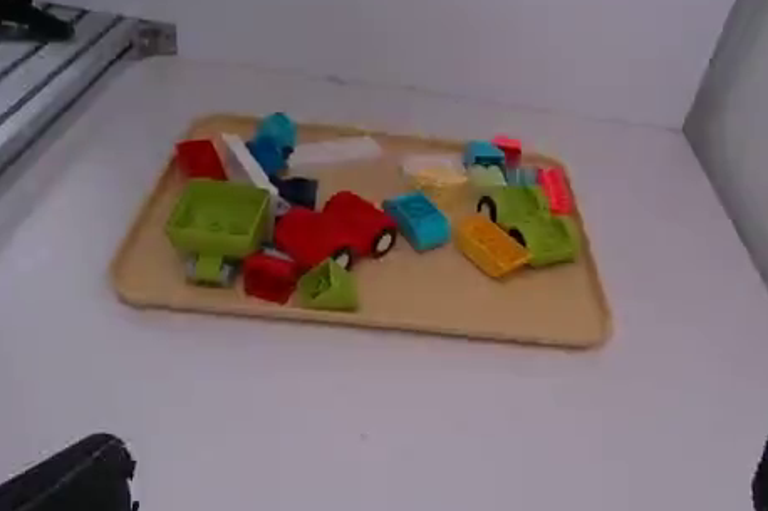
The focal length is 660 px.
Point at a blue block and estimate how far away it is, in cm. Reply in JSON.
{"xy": [425, 227], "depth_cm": 55.3}
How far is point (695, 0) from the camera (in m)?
0.733
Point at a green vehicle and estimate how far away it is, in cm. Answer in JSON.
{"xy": [215, 227], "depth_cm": 49.8}
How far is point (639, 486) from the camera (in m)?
0.413
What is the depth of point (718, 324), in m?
0.549
